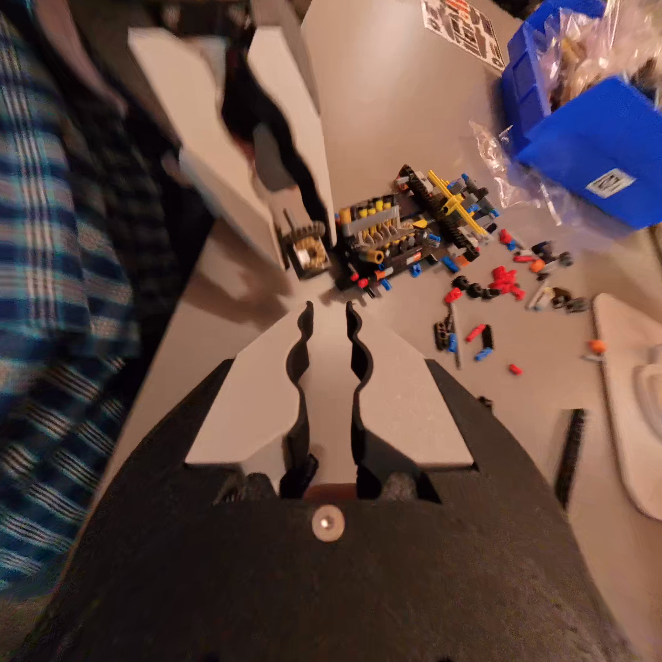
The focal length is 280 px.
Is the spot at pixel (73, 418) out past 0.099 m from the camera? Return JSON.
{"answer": true}
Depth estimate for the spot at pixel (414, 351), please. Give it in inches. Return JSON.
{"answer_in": 4}
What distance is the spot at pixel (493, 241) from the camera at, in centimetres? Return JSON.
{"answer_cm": 29}
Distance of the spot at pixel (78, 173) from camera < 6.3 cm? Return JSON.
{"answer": false}
